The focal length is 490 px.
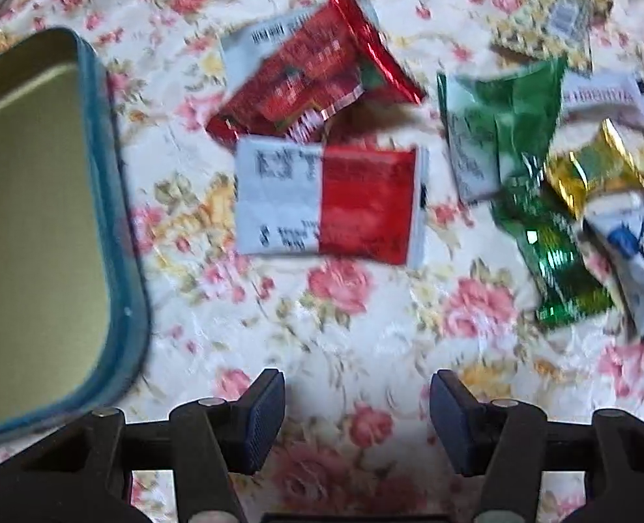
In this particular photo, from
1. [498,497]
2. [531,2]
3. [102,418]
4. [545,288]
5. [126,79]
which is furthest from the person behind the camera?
[126,79]

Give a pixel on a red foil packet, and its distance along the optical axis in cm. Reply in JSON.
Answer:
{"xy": [318, 79], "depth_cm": 18.0}

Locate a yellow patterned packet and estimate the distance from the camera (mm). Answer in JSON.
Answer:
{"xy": [549, 17], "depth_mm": 192}

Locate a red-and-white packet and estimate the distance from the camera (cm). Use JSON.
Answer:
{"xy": [330, 204], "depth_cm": 17.7}

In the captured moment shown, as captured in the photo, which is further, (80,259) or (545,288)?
(80,259)

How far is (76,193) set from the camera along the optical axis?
21.6 centimetres

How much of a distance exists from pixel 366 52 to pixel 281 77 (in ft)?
0.116

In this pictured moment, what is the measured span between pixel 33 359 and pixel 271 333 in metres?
0.116

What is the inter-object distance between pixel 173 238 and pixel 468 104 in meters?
0.133

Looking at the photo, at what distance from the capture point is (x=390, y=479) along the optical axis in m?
0.160

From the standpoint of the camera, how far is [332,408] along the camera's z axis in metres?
0.171

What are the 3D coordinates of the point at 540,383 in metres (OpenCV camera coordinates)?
(0.080, 0.045, 0.163)

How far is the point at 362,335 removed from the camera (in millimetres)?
179

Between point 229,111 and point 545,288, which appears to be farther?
point 229,111

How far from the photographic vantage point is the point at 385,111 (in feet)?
0.679

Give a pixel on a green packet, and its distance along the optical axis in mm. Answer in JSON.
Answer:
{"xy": [504, 122], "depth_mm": 163}

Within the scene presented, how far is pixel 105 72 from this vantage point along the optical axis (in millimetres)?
239

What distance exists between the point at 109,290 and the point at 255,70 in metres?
0.112

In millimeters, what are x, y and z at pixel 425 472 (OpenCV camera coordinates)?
(36, 75, 159)

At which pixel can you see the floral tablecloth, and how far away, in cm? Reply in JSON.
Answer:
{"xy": [354, 298], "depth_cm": 18.4}

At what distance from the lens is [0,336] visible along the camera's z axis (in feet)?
0.652

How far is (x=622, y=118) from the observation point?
0.186 m
